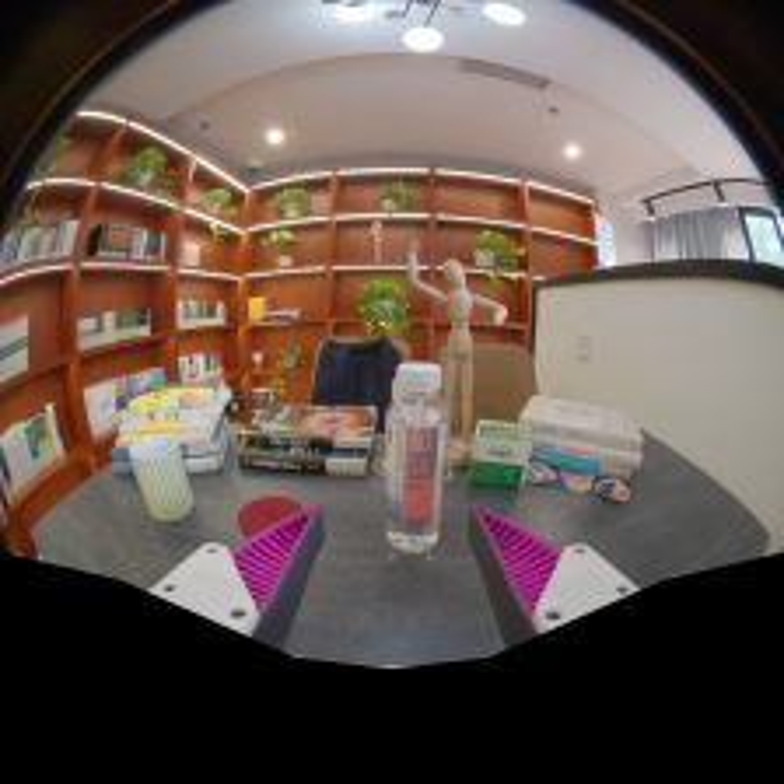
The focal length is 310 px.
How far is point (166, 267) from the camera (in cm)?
134.9
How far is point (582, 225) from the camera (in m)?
2.045
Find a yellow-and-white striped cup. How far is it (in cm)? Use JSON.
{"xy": [155, 460], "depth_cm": 27.0}
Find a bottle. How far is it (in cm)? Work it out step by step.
Pixel: (414, 414)
Edge pixels: (386, 458), (442, 458)
Size in the image = 442 − 386 = 56 px
Physical size ≈ 4.9 cm
Distance from the camera = focal length × physical size / size in the image = 310 × 4.9 / 56 = 27.1 cm
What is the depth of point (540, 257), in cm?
217.1
